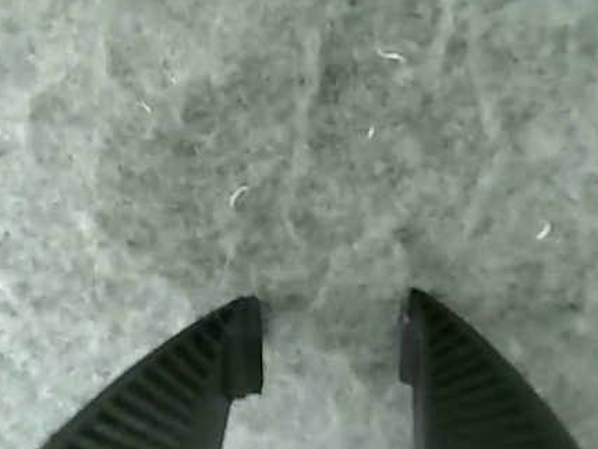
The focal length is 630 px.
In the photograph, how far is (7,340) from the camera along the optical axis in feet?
0.403

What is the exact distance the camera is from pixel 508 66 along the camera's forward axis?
0.345ft

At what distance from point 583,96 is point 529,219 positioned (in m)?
0.023

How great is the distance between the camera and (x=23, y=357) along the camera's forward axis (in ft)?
0.406

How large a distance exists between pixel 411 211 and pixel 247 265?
3.2 cm

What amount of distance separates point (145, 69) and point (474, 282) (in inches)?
2.76

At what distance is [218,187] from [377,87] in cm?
3.3

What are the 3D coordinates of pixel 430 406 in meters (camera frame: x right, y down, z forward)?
(0.019, 0.027, 0.093)

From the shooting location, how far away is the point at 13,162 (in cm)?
11.2

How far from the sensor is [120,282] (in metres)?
0.119

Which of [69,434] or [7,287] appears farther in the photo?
[7,287]

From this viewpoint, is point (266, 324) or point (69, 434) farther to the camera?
point (266, 324)

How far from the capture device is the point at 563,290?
11.7 centimetres

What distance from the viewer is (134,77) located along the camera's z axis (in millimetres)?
107

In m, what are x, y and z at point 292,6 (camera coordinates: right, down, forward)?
(-0.001, -0.036, 0.103)

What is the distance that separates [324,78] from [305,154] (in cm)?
1.3

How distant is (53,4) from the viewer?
0.104 meters

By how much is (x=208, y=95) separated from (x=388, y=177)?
0.035 metres

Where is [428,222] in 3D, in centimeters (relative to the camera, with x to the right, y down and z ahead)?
(2.3, 0.0, 11.4)

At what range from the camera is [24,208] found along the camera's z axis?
11.5cm
